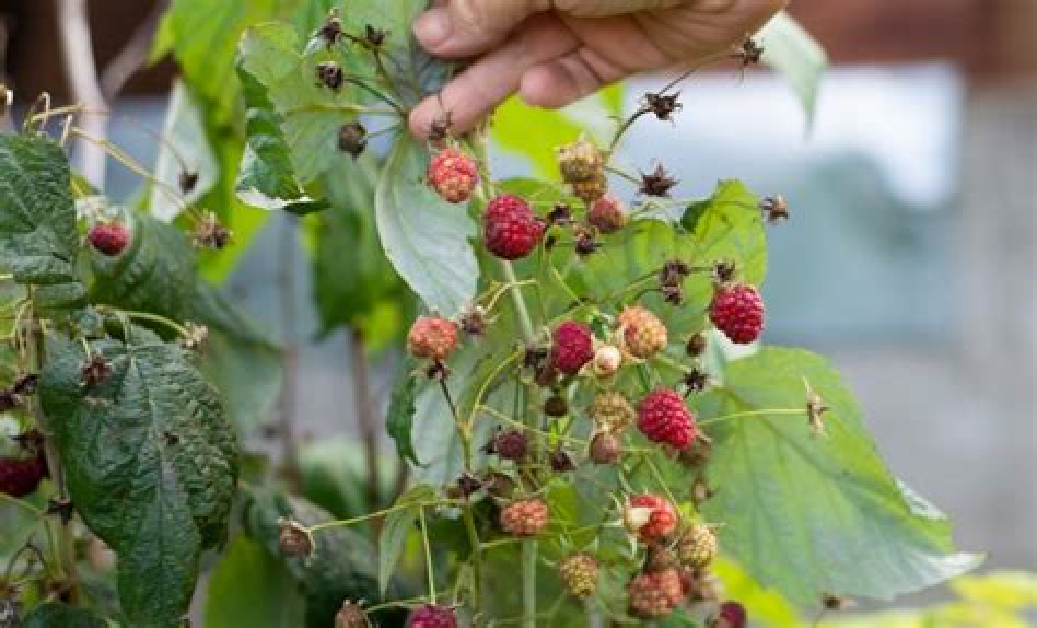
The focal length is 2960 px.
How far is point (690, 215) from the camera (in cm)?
87.3
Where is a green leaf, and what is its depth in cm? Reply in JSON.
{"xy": [814, 491], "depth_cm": 93.9}
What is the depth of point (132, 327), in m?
0.843
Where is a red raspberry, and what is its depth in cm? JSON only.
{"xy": [510, 228], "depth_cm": 81.6}
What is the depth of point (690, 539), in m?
0.826
